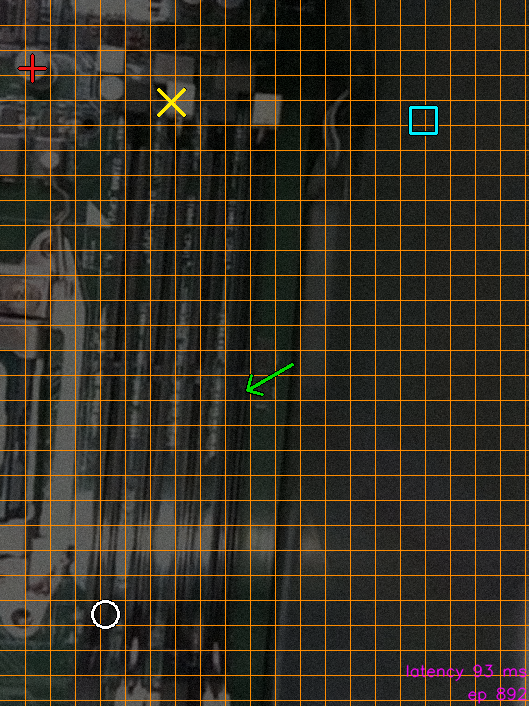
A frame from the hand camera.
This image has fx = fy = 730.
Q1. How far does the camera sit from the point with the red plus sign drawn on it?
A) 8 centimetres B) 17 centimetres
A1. B) 17 centimetres

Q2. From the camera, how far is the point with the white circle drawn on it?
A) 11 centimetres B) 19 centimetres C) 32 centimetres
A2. B) 19 centimetres

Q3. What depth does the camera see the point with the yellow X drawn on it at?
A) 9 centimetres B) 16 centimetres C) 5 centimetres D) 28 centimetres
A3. B) 16 centimetres

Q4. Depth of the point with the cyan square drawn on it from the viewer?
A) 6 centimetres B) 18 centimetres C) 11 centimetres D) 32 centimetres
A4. C) 11 centimetres

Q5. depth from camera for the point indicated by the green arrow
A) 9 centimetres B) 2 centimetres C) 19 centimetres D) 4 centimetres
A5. C) 19 centimetres

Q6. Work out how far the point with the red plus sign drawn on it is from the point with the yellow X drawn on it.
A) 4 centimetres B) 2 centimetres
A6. A) 4 centimetres

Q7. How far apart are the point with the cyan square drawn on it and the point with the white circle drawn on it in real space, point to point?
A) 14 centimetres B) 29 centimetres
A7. A) 14 centimetres

